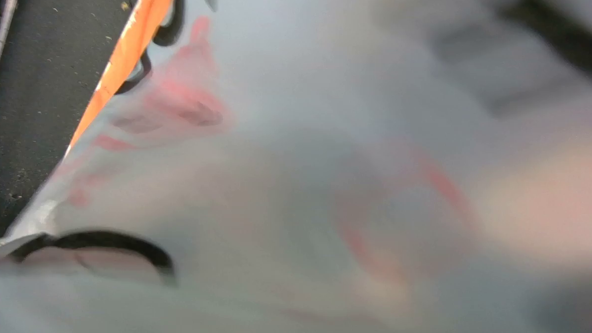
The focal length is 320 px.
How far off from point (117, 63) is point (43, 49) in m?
0.027

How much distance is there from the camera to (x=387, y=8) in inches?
5.31

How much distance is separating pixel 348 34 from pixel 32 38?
0.421 feet

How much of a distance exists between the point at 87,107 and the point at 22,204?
0.083m

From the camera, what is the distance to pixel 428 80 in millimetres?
154

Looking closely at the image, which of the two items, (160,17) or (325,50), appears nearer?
(160,17)

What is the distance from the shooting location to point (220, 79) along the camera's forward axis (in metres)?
0.152

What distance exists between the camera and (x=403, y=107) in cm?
15.9

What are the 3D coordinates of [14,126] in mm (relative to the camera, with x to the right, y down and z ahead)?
(-131, -19, 150)

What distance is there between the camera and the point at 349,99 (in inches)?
6.24

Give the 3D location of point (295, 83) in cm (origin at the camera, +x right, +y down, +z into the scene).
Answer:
(0.0, -4.0, 15.5)

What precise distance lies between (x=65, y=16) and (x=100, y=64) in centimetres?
2.0

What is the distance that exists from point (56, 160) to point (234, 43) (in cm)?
11.1

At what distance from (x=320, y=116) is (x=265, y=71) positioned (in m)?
0.034

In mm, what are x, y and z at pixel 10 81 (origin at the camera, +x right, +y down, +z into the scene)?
(-120, -36, 135)

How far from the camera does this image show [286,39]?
5.68 inches

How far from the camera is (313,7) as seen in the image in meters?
0.134

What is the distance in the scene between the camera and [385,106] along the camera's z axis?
159mm

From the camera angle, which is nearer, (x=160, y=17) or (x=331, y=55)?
(x=160, y=17)

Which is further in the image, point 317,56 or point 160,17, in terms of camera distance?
point 317,56

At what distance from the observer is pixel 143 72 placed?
5.80 inches
